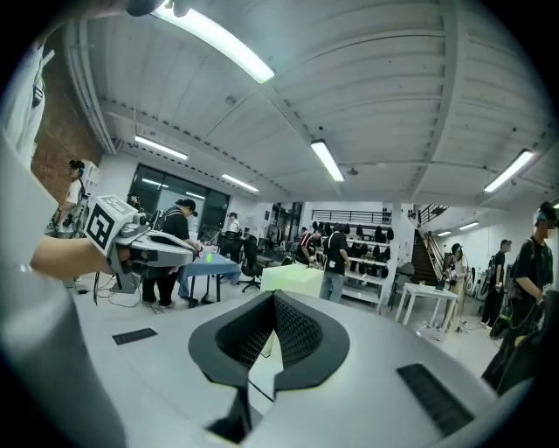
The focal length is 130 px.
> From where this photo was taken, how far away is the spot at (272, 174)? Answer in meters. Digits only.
3.621
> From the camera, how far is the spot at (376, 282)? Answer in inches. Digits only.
94.2
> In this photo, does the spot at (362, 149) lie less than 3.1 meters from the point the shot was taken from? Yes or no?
yes
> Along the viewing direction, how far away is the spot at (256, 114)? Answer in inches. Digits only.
63.8
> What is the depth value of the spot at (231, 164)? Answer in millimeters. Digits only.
3034
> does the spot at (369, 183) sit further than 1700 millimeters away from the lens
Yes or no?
yes
